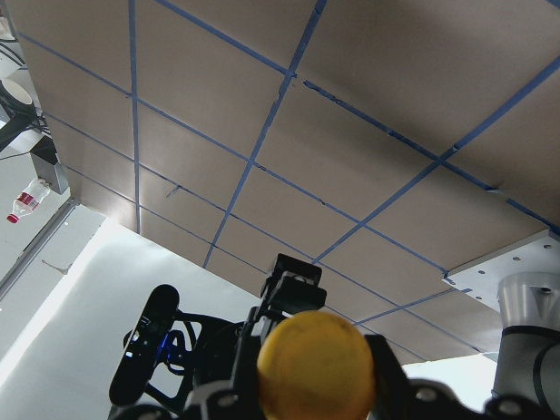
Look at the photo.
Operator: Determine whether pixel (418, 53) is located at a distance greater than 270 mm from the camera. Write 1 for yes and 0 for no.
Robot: 1
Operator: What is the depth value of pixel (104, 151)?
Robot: Close to 990 mm.
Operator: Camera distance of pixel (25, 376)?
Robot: 2165 mm from the camera.
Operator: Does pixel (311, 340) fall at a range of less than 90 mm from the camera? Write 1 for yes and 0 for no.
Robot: 0
